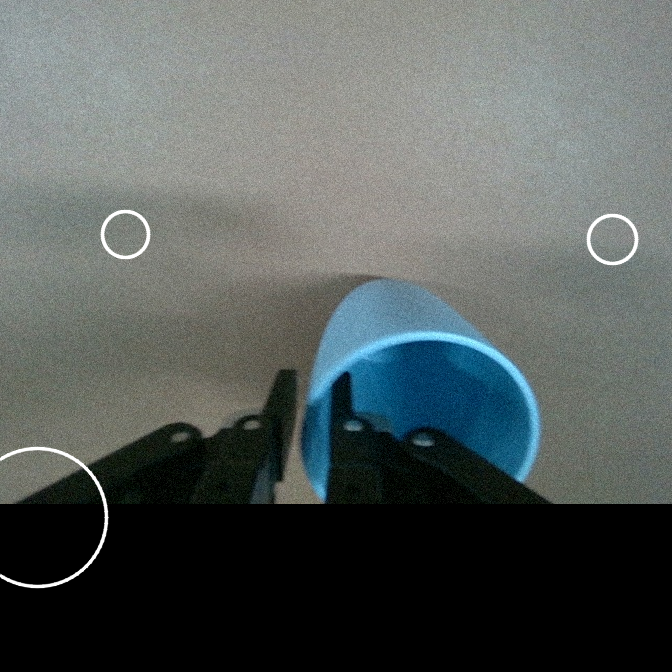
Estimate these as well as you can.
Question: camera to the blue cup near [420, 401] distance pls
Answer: 7.6 inches or so.

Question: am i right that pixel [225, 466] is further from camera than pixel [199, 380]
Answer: no

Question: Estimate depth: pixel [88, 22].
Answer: It's roughly 7.5 inches from the lens.

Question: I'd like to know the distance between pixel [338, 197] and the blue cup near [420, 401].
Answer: 4.2 inches or so.

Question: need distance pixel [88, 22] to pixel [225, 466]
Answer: Just about 8.1 inches.

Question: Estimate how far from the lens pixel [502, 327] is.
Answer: Close to 8.8 inches.

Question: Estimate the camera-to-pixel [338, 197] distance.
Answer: 8.2 inches or so.

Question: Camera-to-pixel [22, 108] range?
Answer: It's roughly 7.9 inches from the lens.

